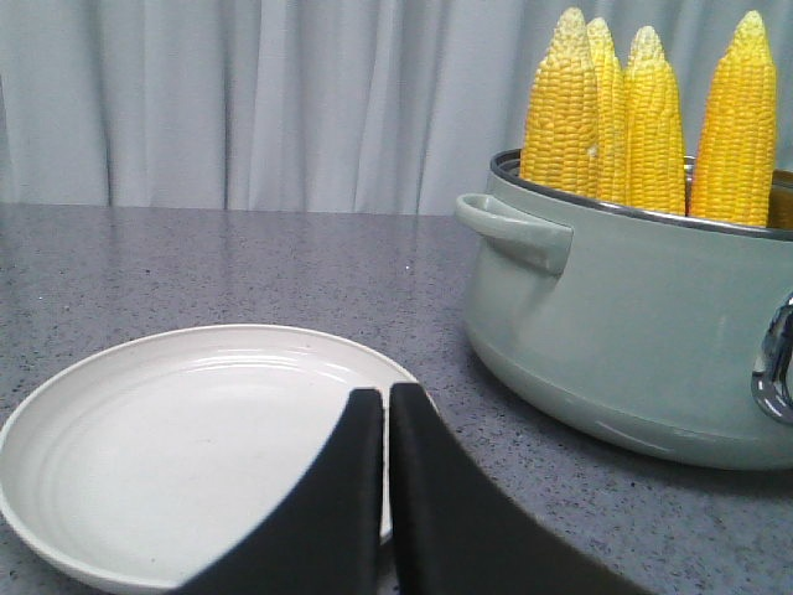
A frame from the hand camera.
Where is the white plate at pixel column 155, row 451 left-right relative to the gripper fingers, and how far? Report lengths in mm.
105 millimeters to the left
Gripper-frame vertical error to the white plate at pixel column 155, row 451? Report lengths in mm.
116 millimeters down
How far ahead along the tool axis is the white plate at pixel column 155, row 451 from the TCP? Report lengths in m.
0.143 meters
